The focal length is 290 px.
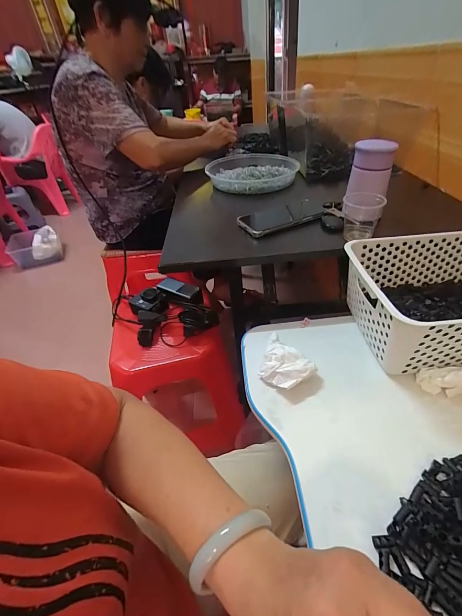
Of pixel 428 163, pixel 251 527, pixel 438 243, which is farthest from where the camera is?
pixel 428 163

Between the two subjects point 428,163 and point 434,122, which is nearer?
point 434,122

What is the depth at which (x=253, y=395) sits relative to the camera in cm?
39.6

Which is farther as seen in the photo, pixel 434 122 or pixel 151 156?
pixel 151 156

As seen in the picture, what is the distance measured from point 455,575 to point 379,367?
219 millimetres

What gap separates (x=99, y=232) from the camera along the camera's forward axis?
1048mm

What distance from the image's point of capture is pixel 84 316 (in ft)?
7.61

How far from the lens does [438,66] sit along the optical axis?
2.047 feet

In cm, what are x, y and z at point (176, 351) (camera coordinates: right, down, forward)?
(-12.8, 10.5, 72.1)

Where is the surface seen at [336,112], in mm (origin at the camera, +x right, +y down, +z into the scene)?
(375, -692, 1006)

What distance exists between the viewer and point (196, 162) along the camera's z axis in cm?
87.8

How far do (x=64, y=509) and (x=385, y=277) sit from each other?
520mm

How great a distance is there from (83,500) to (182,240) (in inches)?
21.15

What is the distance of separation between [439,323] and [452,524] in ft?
0.62

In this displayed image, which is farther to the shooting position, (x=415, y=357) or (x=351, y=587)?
(x=415, y=357)

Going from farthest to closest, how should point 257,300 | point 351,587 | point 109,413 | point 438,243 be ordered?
point 257,300 > point 438,243 > point 109,413 > point 351,587

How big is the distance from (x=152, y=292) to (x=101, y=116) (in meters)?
0.51

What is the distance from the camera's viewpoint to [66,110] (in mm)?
869

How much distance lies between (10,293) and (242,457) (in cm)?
248.0

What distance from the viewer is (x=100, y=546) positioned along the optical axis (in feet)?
0.78

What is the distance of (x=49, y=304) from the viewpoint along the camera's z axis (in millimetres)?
2278

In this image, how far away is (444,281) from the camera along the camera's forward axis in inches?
19.87

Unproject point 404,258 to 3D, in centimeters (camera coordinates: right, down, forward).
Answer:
(29.8, -8.5, 47.8)
